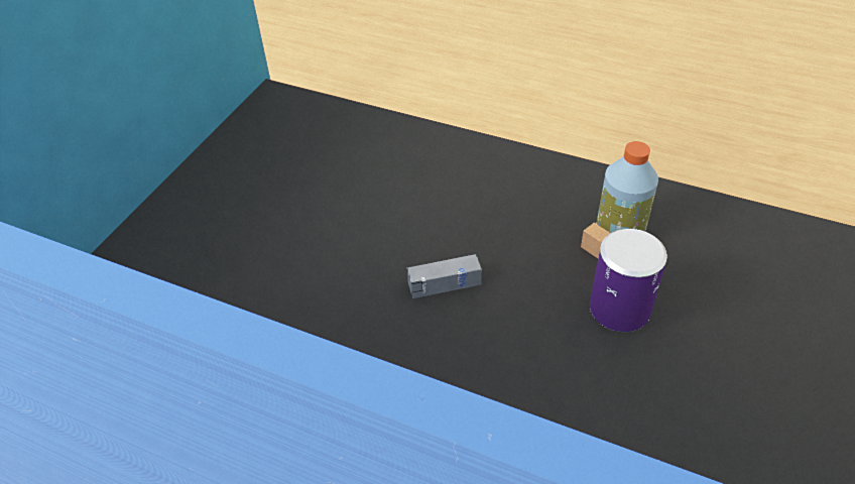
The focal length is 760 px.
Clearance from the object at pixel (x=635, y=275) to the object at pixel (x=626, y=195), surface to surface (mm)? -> Around 66 millimetres
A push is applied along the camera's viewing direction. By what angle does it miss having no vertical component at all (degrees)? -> Around 47°
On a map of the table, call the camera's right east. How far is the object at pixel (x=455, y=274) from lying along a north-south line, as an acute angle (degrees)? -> Around 79°
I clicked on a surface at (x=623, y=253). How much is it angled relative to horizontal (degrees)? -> Around 0°
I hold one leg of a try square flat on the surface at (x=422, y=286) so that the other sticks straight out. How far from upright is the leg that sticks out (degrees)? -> Around 89°
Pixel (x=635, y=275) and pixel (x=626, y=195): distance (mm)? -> Around 141 millimetres
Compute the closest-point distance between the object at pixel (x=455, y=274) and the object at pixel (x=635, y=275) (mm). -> Around 138 millimetres
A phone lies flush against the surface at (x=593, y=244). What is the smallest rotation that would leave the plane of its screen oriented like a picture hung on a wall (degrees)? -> Around 1°
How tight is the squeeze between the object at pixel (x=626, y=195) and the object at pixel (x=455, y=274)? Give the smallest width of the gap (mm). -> Around 175 millimetres
